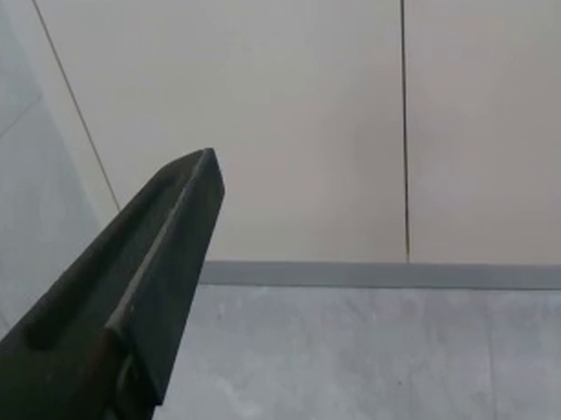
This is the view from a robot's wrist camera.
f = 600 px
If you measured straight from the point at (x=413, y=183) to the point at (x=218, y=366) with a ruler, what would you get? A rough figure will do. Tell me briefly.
~39cm

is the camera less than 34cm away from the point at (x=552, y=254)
no

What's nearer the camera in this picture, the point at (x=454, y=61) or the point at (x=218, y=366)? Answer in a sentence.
It's the point at (x=454, y=61).

